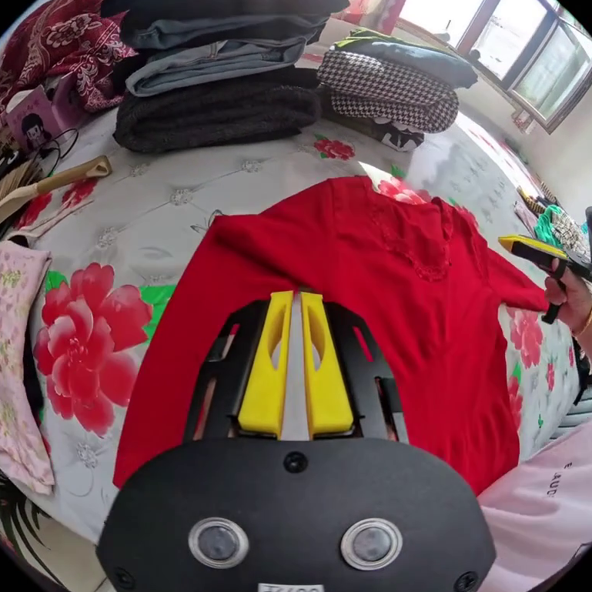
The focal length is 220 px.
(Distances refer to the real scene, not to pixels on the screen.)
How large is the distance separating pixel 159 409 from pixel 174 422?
2.0 cm

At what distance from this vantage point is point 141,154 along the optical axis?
279 millimetres

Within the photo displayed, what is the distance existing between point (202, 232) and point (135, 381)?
0.617ft

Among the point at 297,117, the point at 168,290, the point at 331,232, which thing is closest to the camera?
the point at 168,290

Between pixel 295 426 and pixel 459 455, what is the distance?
247mm

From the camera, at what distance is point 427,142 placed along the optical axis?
48.0 centimetres

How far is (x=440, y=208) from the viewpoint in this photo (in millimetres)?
336

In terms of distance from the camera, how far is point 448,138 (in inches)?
21.71

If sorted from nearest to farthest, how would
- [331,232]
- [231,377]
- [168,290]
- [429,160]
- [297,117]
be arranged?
[231,377]
[168,290]
[331,232]
[297,117]
[429,160]

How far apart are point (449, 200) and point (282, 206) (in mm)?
387

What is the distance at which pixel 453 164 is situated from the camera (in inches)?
18.28

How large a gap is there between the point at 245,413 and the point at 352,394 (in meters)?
0.036

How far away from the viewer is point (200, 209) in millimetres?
259

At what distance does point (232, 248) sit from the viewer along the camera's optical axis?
0.245 m

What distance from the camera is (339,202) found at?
0.282 metres

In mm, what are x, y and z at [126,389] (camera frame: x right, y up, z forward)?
(-178, -99, 173)

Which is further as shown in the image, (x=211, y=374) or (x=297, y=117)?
(x=297, y=117)

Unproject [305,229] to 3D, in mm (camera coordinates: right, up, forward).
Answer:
(11, 82, 256)

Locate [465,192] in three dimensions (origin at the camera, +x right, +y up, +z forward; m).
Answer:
(0.438, 0.269, 0.417)

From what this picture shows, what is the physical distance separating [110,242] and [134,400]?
200mm

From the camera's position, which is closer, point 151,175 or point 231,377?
point 231,377

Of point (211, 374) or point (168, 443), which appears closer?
point (211, 374)

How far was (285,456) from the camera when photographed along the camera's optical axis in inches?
1.87
